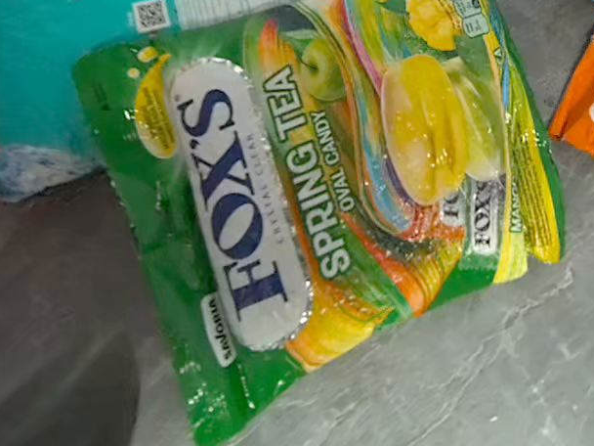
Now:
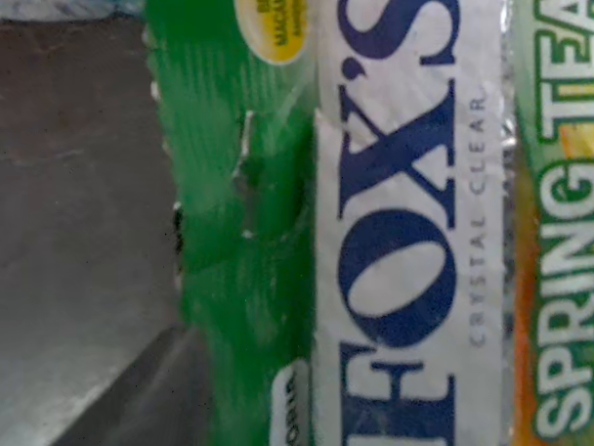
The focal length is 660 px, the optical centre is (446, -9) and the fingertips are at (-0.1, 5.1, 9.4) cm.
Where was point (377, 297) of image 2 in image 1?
[230, 238]
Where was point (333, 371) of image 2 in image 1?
[223, 281]
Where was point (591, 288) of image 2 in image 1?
[326, 199]
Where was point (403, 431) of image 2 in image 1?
[260, 296]
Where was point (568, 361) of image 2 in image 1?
[328, 237]
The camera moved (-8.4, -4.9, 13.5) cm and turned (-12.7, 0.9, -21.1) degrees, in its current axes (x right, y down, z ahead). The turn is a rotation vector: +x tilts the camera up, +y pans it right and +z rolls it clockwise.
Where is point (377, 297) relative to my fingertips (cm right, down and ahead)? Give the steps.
Match in image 1: (230, 238)
Lens distortion: small
Corrected for the turn = (230, 238) rotated by (12.7, -0.9, 21.1) degrees = (182, -5)
Shift in y = -5 - 297 = -302 px
Pixels from centre = -5 - (-9) = 4 px
Depth = (focal length × move down - pixels from centre × move ahead) / shift = (660 × (-4.9) - 4 × 13.5) / (-302) = (-3234 - 54) / (-302) = -3288 / (-302) = 10.9 cm
Right of the camera ≈ -1.2 cm
Down from the camera ≈ 4.7 cm
From the fingertips = (right, down, depth) - fingertips = (-1.2, 4.7, 10.9) - (-0.1, 5.1, 9.4) = (-1.1, -0.4, 1.5) cm
Between the fingers? no
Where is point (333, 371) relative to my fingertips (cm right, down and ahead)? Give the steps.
Match in image 1: (223, 281)
Lens distortion: small
Corrected for the turn = (223, 281) rotated by (12.7, -0.9, 21.1) degrees = (164, 30)
Shift in y = 30 - 371 = -341 px
Pixels from centre = 30 - (-9) = 39 px
Depth = (focal length × move down - pixels from centre × move ahead) / shift = (660 × (-4.9) - 39 × 13.5) / (-341) = (-3234 - 526.5) / (-341) = -3760.5 / (-341) = 11.0 cm
Right of the camera ≈ -1.9 cm
Down from the camera ≈ 5.9 cm
From the fingertips = (right, down, depth) - fingertips = (-1.9, 5.9, 11.0) - (-0.1, 5.1, 9.4) = (-1.8, 0.8, 1.6) cm
Between the fingers? maybe
